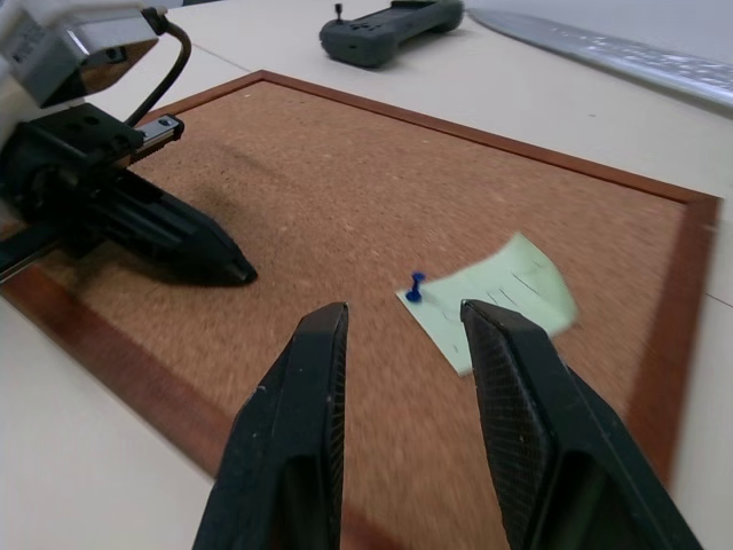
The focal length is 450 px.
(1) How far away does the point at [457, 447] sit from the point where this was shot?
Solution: About 15.4cm.
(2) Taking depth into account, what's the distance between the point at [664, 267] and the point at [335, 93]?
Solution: About 29.0cm.
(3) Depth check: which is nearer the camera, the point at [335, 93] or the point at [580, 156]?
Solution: The point at [580, 156].
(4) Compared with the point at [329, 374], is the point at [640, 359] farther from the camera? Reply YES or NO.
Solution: YES.
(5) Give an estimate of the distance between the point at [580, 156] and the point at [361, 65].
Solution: About 25.5cm.
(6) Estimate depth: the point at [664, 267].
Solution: About 22.6cm.
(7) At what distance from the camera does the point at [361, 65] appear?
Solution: About 47.7cm.
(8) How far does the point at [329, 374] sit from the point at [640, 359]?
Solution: About 16.5cm.
